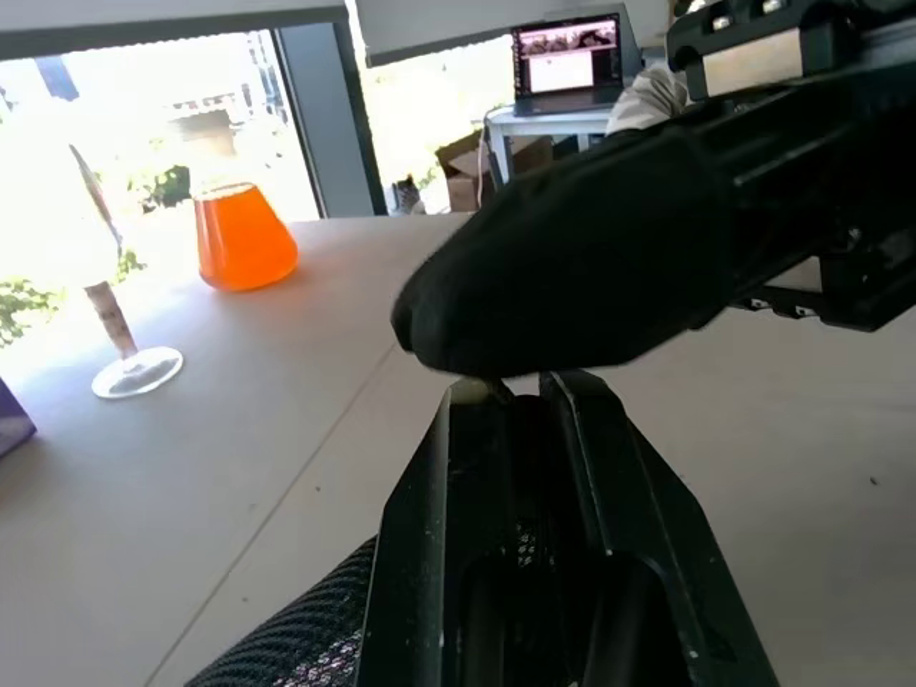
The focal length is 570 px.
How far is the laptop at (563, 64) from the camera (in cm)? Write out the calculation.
True span ≈ 27.0 cm
Opposite edges: (514, 70), (621, 59)
Span in the image = √((621 - 514)² + (70 - 59)²) = 108 px
Distance from the camera = focal length · true span / span in the image = 570 · 27.0 / 108 = 142.5 cm
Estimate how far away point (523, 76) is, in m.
1.48
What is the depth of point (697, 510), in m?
0.07
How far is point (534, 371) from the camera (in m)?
0.07
